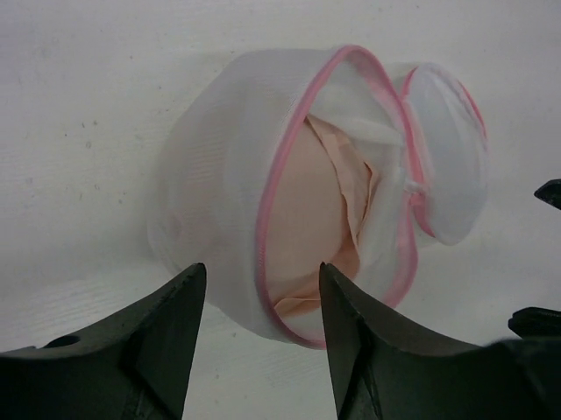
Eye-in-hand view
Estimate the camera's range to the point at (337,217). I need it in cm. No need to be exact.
22 centimeters
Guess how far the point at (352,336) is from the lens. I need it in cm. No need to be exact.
9 centimeters
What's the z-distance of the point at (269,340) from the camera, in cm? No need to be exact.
29 centimeters
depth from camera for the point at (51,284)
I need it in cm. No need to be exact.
24 centimeters
